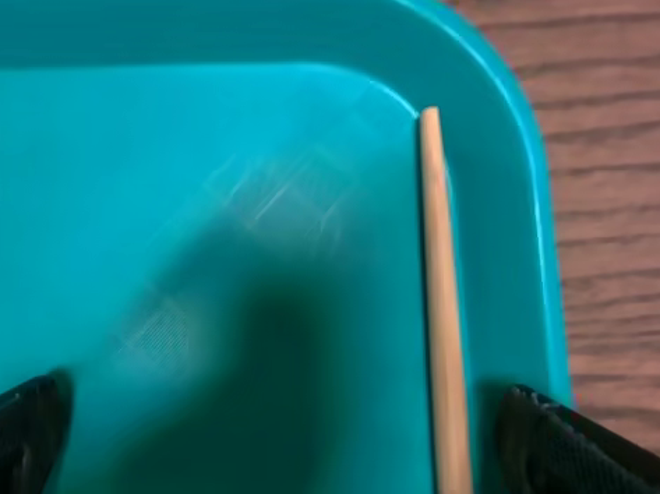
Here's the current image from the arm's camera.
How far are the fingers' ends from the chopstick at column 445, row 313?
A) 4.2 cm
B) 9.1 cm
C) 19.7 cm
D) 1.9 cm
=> A)
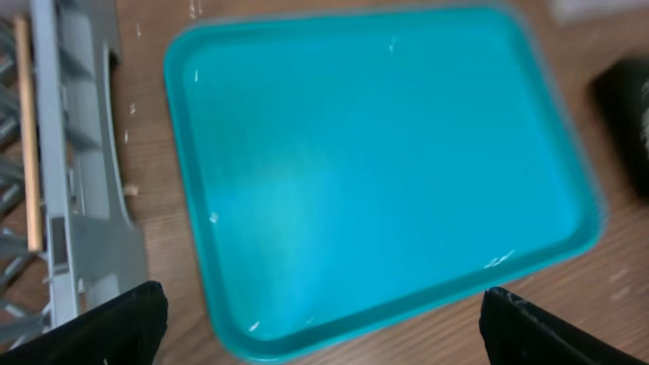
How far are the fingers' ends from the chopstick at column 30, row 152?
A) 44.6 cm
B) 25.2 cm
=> B)
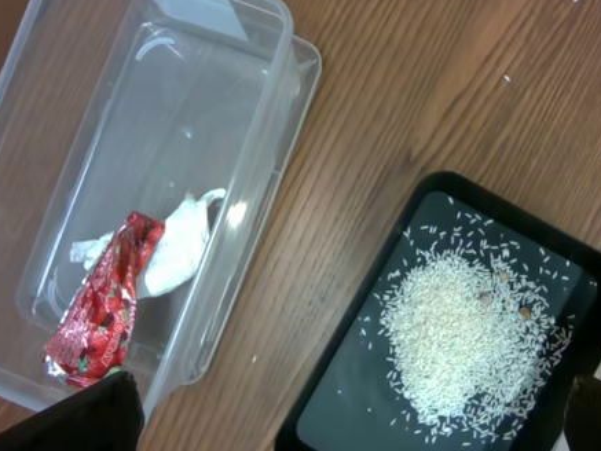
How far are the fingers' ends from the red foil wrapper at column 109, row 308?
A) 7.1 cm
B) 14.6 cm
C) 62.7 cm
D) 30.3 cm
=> D)
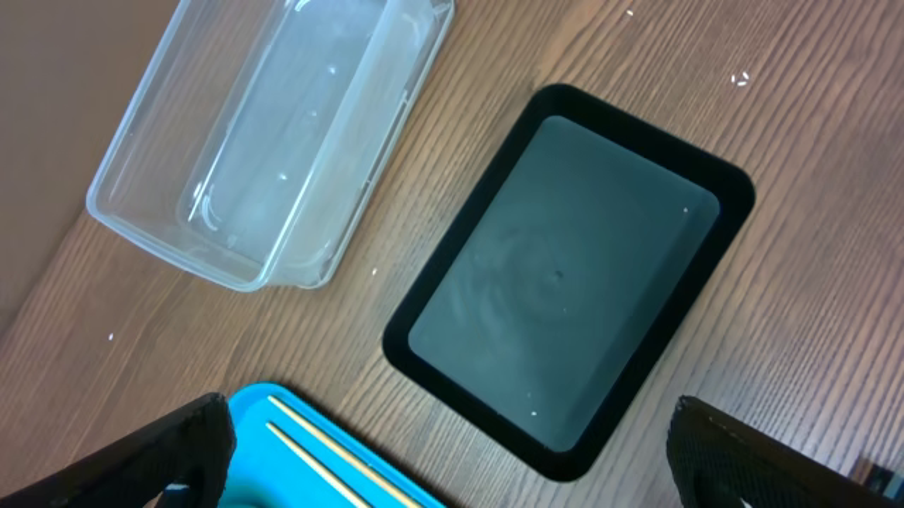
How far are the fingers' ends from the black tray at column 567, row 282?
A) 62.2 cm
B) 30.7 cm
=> B)
